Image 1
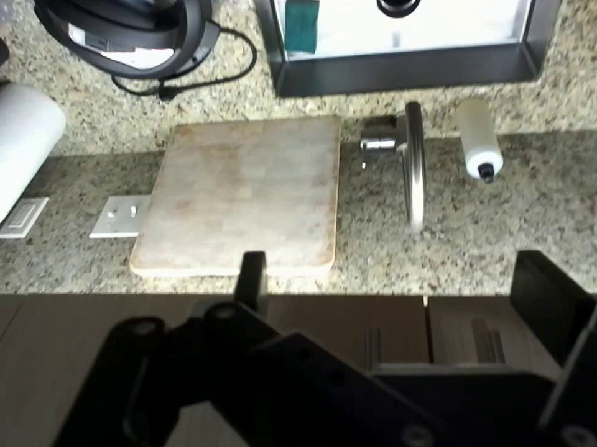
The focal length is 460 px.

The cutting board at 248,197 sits 0.896 m from the camera.
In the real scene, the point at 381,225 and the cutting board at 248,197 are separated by 0.264 m, point to point.
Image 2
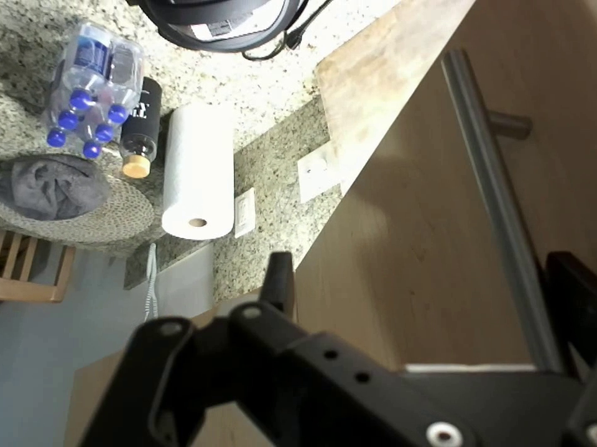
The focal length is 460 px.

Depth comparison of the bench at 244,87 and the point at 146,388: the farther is the bench at 244,87.
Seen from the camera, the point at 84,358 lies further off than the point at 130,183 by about 0.411 m.
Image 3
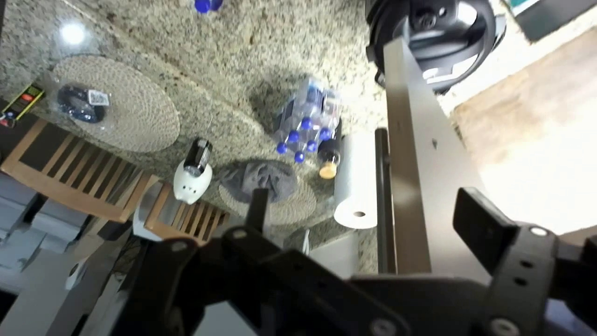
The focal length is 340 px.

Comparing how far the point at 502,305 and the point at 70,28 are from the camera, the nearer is the point at 502,305.
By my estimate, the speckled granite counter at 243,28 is 0.920 m from the camera.
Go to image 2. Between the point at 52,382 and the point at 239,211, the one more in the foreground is the point at 239,211.
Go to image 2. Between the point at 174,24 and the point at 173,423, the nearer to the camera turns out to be the point at 173,423.
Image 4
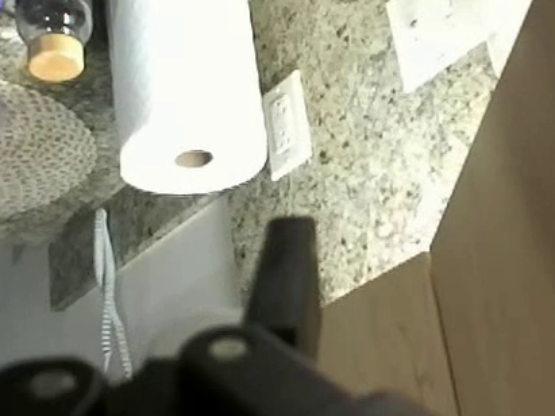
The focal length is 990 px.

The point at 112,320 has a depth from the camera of 1.431 m.
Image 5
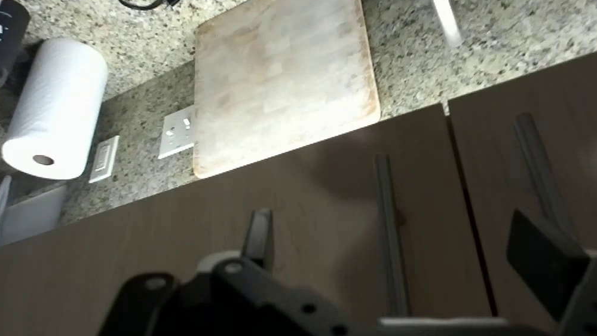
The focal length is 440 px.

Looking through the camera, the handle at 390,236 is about 0.267 m away.
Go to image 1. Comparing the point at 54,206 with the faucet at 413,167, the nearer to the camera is the faucet at 413,167.
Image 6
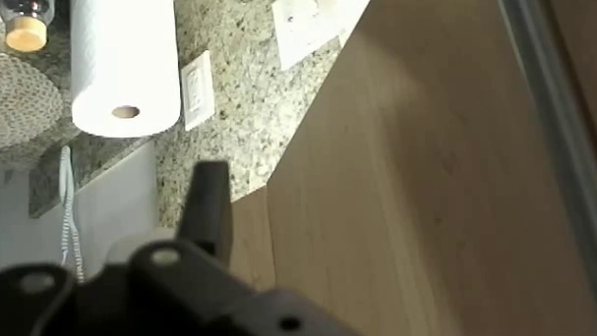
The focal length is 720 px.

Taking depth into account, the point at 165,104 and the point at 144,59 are 0.075 m apart.
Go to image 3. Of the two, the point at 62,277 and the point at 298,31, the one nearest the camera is the point at 298,31.
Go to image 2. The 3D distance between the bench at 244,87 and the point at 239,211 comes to 0.312 m.
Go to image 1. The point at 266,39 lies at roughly 0.905 m from the camera.
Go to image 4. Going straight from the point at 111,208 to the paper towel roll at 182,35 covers 0.504 m.
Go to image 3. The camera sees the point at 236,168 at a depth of 1.214 m.
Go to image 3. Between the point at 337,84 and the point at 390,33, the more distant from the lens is the point at 337,84.
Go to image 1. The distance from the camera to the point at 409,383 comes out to 0.093 m.
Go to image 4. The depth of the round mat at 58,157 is 1.353 m.
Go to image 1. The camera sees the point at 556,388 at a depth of 0.080 m.
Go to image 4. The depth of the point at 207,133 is 1.029 m.
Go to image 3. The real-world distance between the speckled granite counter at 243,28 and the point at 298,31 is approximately 0.151 m.
